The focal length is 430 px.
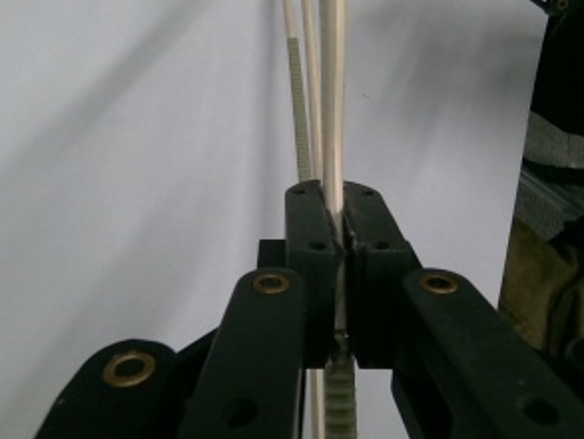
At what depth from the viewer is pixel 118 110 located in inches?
7.99

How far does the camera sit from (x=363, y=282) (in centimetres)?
8.4

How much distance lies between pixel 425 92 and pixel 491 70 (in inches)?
3.19

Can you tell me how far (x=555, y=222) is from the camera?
122.1 centimetres

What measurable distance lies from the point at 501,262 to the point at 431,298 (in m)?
0.210

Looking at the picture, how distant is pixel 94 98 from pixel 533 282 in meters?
0.311

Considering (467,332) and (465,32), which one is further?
(465,32)

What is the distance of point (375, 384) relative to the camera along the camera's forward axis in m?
0.194

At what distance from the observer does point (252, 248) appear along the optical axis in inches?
7.84

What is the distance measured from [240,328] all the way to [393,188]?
0.196m

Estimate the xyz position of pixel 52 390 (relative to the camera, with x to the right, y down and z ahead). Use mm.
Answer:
(-82, 59, 149)

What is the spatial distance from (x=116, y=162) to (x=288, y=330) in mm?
154

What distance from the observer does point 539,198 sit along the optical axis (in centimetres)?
124.5

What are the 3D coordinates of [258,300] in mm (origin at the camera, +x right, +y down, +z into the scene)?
(-6, 13, 72)

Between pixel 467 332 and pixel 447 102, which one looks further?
pixel 447 102

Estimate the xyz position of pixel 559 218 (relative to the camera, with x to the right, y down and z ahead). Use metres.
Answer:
(0.774, -0.003, 1.230)

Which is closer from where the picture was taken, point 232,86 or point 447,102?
point 232,86

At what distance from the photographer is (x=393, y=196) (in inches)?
9.60

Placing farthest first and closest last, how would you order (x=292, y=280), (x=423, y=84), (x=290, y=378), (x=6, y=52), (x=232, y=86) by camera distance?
(x=423, y=84) > (x=232, y=86) > (x=6, y=52) > (x=292, y=280) > (x=290, y=378)

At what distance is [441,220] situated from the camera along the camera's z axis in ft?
0.821

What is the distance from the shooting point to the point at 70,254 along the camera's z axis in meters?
0.170

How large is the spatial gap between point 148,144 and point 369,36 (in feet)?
0.584

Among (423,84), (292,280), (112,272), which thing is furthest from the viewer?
(423,84)
